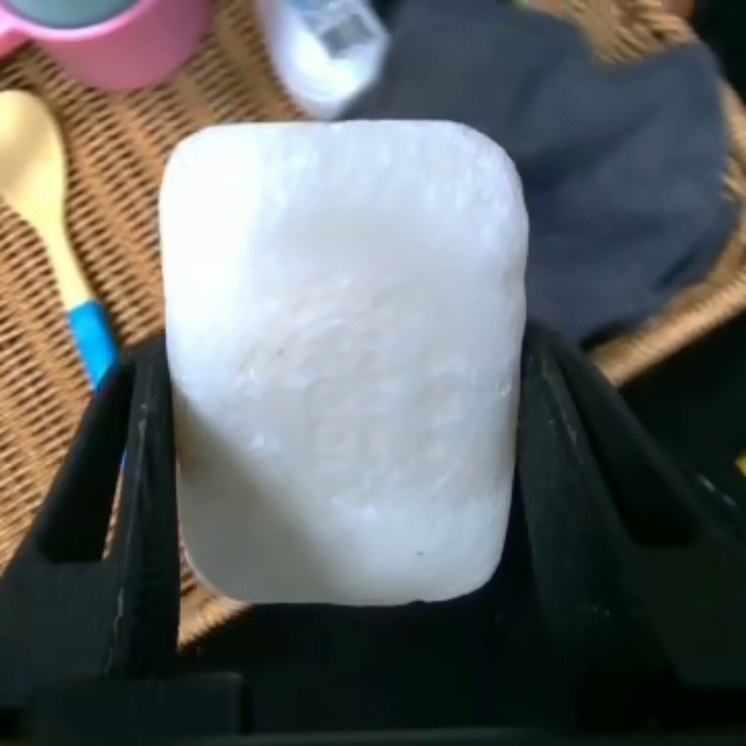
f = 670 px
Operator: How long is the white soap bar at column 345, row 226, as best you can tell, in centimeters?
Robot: 7.8 centimeters or so.
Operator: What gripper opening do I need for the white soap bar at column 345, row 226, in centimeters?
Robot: About 5.5 centimeters across.
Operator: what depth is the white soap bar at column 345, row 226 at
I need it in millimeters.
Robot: About 99 millimeters from the camera.
